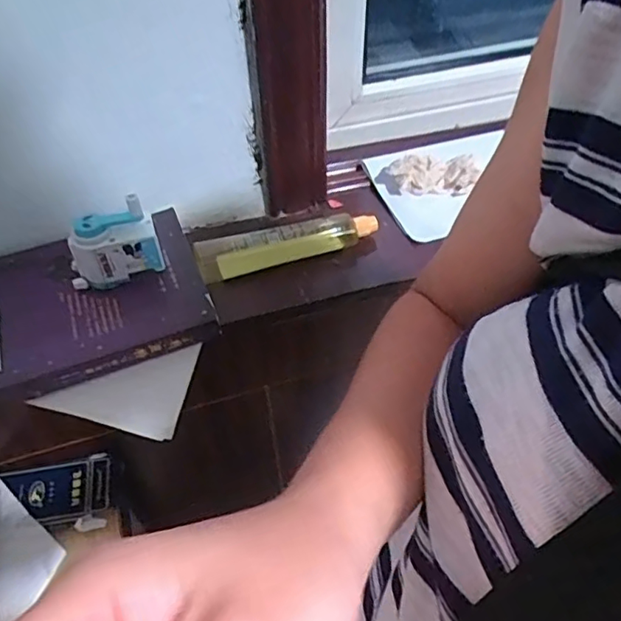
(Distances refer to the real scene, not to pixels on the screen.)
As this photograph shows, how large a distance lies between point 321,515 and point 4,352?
1.402 ft

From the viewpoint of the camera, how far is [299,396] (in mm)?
685

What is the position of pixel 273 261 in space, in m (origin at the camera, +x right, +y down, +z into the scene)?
(-0.040, -0.053, 0.611)

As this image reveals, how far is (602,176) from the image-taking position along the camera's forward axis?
203 mm

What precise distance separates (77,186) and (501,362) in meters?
0.671

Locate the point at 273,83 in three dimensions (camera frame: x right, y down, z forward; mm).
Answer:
(-36, -220, 550)

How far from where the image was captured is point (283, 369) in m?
0.642

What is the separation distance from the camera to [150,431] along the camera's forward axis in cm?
51.7

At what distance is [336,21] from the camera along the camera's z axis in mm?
606

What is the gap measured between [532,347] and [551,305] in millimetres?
20

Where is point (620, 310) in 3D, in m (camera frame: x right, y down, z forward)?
(0.108, 0.000, 0.198)

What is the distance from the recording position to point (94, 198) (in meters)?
0.787

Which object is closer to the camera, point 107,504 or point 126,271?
point 126,271

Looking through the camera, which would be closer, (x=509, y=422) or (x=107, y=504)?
(x=509, y=422)

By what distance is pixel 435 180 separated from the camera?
0.695 m

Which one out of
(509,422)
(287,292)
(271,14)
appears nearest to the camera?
(509,422)

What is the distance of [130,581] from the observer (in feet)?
0.489

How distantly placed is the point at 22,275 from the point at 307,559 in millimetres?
528

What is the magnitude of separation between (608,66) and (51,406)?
1.628ft

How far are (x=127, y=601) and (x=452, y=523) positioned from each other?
139mm

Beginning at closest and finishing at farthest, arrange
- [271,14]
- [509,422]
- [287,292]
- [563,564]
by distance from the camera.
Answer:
[563,564], [509,422], [271,14], [287,292]

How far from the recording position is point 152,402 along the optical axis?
528 millimetres

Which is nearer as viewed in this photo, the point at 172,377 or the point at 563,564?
the point at 563,564
